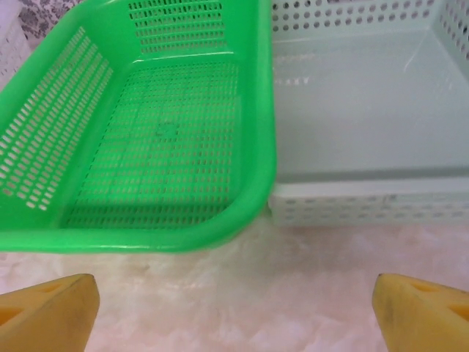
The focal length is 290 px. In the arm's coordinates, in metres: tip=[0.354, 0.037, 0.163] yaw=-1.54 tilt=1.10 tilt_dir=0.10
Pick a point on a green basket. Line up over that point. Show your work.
Green basket: pixel (137, 142)
Where the gripper would land: (264, 348)
Gap right in the image ≈ -0.139 m
Gap up in the image ≈ 0.219 m
Image right, in the arm's axes = (cos(yaw), sin(yaw)) = (cos(-1.54), sin(-1.54)) = (0.031, -1.000)
Image up, in the arm's axes = (-sin(yaw), cos(yaw)) = (1.000, 0.031)
Move = gap right × image right + gap up × image up = -0.139 × (0.031, -1.000) + 0.219 × (1.000, 0.031) = (0.215, 0.146) m
Goal = tip + move = (0.354, 0.037) + (0.215, 0.146) = (0.569, 0.183) m
Length of the move = √(0.215² + 0.146²) = 0.260 m
Lined up to begin with (within 0.02 m)? 0.260 ≥ 0.02, so no
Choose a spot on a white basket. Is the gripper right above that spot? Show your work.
White basket: pixel (371, 73)
Where the gripper would land: (264, 348)
Gap right in the image ≈ 0.160 m
Gap up in the image ≈ 0.303 m
Image right, in the arm's axes = (cos(yaw), sin(yaw)) = (cos(-1.54), sin(-1.54)) = (0.031, -1.000)
Image up, in the arm's axes = (-sin(yaw), cos(yaw)) = (1.000, 0.031)
Move = gap right × image right + gap up × image up = 0.160 × (0.031, -1.000) + 0.303 × (1.000, 0.031) = (0.308, -0.151) m
Goal = tip + move = (0.354, 0.037) + (0.308, -0.151) = (0.662, -0.114) m
Length of the move = √(0.308² + (-0.151)²) = 0.343 m
Lined up (within 0.02 m)? 0.343 ≥ 0.02, so no
